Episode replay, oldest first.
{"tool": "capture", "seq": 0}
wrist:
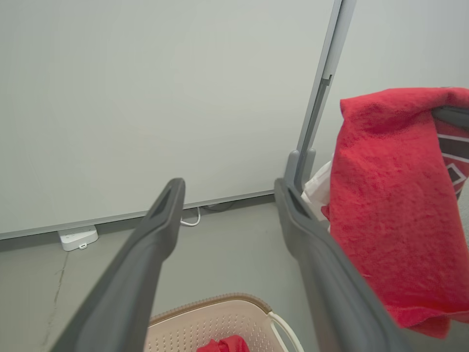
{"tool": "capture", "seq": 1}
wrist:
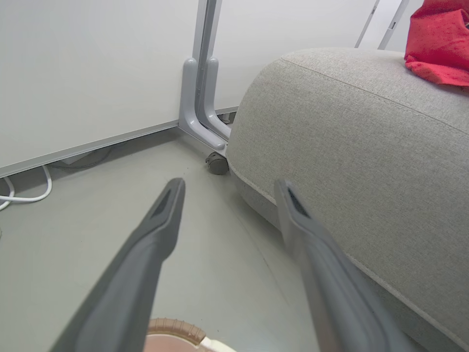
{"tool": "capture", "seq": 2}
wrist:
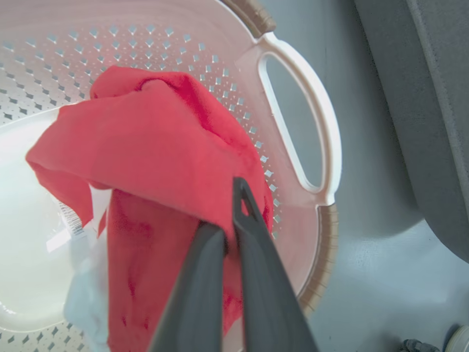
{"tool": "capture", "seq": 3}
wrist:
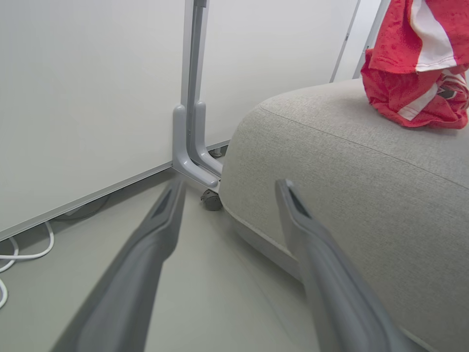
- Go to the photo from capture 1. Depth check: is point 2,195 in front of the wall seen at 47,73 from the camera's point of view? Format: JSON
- {"answer": false}
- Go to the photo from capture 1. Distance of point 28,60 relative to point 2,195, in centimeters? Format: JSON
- {"answer_cm": 26.6}
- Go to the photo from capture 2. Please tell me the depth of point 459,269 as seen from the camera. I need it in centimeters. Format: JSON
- {"answer_cm": 45.8}
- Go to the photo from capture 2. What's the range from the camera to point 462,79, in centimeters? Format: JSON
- {"answer_cm": 23.4}
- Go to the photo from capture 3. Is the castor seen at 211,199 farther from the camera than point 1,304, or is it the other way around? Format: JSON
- {"answer": "castor seen at 211,199"}
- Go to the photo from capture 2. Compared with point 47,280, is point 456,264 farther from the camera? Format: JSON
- {"answer": true}
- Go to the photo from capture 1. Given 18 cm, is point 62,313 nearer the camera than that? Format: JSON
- {"answer": false}
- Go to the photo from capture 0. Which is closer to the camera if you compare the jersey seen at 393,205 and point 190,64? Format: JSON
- {"answer": "jersey seen at 393,205"}
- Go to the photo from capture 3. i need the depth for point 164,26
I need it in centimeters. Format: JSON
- {"answer_cm": 48.8}
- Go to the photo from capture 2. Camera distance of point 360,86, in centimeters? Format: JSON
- {"answer_cm": 38.4}
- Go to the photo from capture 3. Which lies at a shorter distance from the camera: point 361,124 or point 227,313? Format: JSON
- {"answer": "point 361,124"}
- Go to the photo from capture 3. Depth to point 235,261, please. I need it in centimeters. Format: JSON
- {"answer_cm": 54.0}
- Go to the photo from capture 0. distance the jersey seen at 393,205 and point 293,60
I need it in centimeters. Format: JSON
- {"answer_cm": 60.8}
